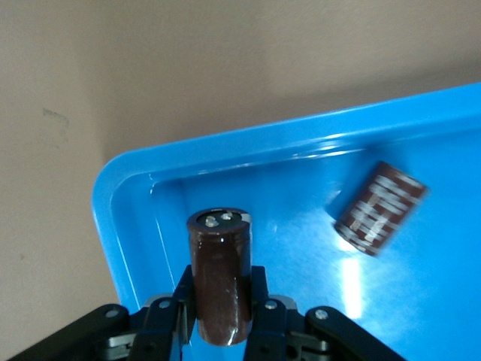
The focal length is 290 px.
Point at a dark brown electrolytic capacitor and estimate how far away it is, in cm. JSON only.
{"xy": [219, 231], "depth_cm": 12.0}
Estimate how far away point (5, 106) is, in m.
0.198
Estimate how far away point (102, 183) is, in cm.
16.6
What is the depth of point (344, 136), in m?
0.141
